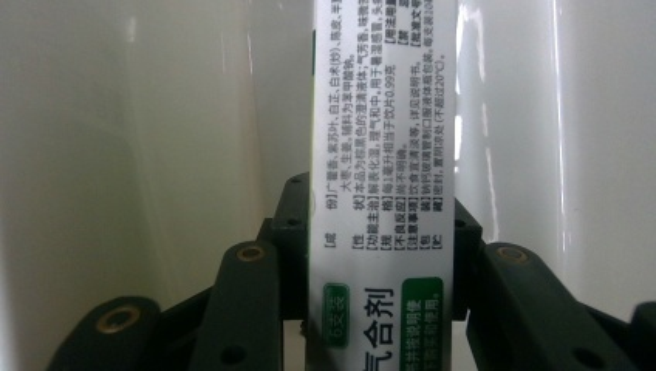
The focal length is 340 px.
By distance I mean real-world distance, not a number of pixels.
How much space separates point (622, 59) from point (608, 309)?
0.415 feet

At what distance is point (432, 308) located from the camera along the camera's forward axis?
70 millimetres

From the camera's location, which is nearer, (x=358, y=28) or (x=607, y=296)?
(x=358, y=28)

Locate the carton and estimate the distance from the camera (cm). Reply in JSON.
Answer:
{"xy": [379, 139], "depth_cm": 7.0}

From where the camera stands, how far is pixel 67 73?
6.64 inches

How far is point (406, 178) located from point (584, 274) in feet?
0.525

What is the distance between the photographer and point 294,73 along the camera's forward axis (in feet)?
0.549

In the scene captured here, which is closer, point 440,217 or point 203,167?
point 440,217

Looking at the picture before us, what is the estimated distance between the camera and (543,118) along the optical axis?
167mm

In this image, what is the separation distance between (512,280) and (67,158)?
196 mm

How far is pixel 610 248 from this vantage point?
170 millimetres

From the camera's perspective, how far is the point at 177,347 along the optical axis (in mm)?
64

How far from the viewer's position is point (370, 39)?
70 millimetres

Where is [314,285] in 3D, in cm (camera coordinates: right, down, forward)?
(-0.3, 2.1, 7.1)

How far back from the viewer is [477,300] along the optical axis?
0.075 metres

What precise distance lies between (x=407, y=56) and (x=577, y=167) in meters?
0.148

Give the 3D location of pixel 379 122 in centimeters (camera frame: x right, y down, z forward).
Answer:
(1.1, -1.3, 7.0)
